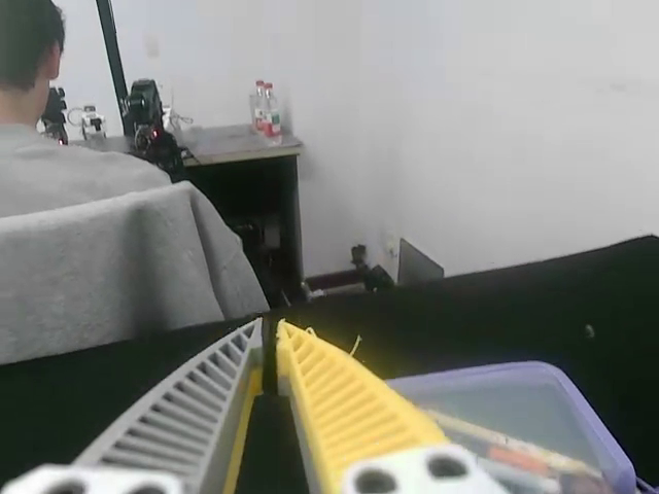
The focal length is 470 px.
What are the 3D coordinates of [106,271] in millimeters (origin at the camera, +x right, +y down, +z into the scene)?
(-277, 40, 618)

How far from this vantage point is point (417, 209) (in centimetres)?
156.5

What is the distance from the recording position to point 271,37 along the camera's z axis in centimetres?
183.5

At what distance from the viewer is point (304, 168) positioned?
1945 mm

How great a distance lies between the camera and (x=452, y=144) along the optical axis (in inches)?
51.77

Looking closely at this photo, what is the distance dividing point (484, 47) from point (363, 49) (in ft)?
2.361

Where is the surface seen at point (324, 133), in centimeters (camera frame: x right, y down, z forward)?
(3.0, -43.5, 190.2)

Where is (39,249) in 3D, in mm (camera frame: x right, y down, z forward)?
(-345, 11, 584)

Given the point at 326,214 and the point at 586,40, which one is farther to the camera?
the point at 326,214

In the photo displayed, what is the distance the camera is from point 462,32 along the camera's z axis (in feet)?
3.951

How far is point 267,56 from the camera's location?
186.6 centimetres

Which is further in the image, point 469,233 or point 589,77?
point 469,233

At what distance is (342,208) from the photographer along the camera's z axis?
201.1cm

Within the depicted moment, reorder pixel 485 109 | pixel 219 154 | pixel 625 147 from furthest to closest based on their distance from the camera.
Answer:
pixel 219 154
pixel 485 109
pixel 625 147

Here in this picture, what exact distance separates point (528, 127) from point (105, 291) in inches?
35.76

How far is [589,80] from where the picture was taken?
34.34 inches

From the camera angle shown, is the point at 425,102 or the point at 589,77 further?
the point at 425,102

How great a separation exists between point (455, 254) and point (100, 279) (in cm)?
103.7

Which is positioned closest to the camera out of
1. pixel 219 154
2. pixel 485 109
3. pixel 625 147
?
pixel 625 147

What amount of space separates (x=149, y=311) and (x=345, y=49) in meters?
1.445

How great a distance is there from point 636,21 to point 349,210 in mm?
1329

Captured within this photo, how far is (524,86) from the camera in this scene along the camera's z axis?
3.382 feet

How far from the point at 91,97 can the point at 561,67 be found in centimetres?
171.9
